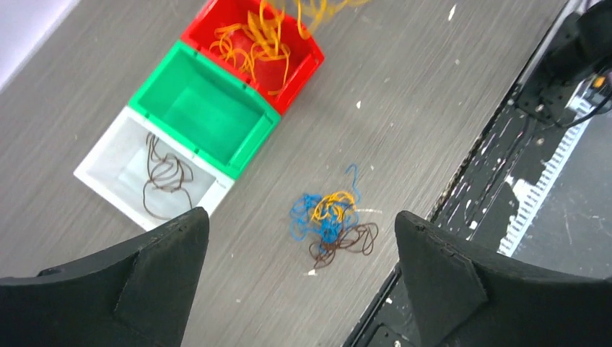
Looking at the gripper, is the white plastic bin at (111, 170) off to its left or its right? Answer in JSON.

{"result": "left"}

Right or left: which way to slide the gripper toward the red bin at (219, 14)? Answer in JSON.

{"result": "left"}

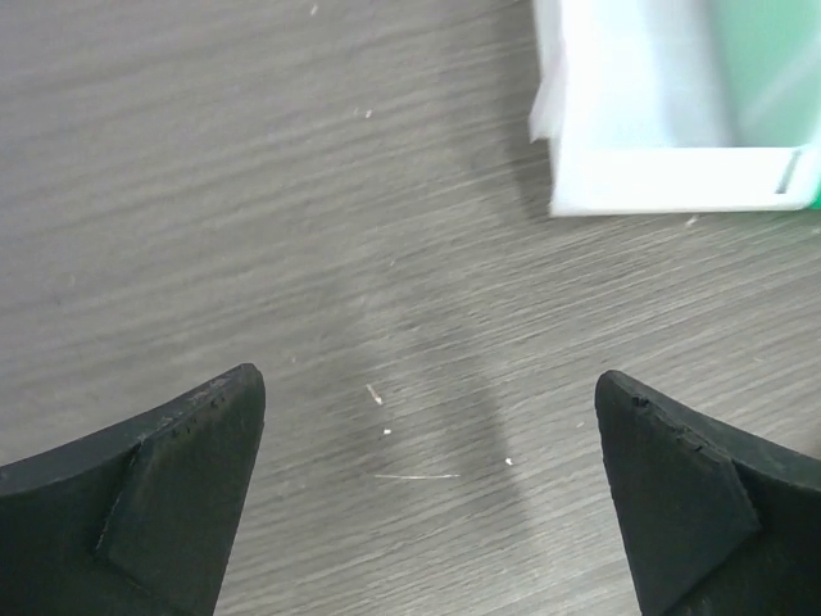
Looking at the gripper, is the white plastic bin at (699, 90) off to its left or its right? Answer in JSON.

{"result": "right"}

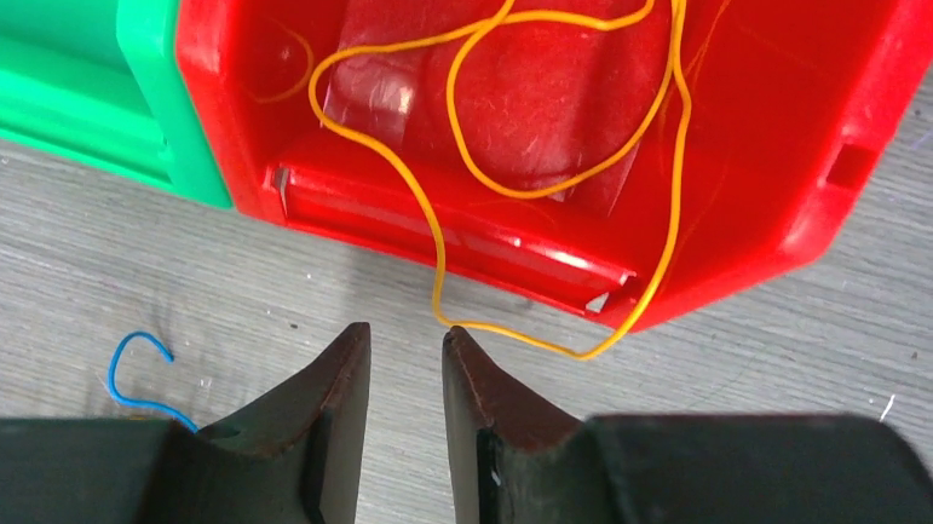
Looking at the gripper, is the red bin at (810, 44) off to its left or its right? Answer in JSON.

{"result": "right"}

